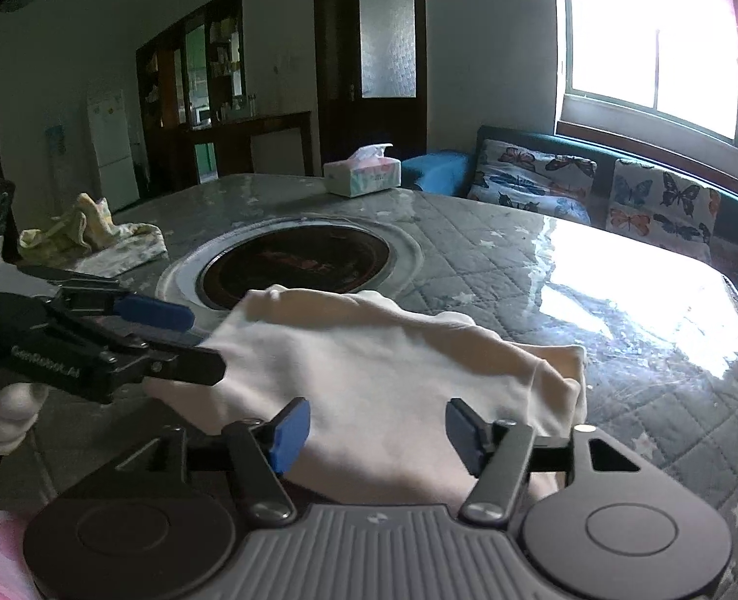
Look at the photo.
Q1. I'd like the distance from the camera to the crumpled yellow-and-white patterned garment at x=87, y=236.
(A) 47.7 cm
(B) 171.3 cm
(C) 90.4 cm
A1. A

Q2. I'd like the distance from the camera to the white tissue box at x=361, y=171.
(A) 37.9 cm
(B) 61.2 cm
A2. B

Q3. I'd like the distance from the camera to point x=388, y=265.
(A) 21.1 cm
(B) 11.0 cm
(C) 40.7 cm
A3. C

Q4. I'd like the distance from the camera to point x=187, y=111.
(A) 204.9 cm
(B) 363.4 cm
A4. B

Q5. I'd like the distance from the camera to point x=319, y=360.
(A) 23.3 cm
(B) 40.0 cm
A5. A

